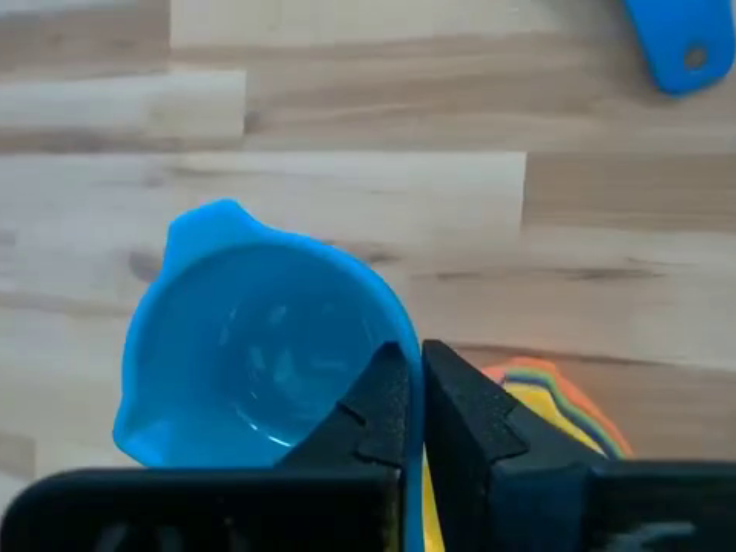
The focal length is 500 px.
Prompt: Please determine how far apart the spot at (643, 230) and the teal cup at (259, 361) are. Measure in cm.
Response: 17 cm.

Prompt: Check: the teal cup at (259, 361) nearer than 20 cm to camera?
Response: Yes.

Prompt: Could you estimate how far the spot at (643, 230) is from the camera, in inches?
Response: 8 in.

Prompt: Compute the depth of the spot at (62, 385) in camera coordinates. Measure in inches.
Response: 12 in.

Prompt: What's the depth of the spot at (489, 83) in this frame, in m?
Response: 0.23 m.

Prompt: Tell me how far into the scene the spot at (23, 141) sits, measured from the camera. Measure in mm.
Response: 313 mm.

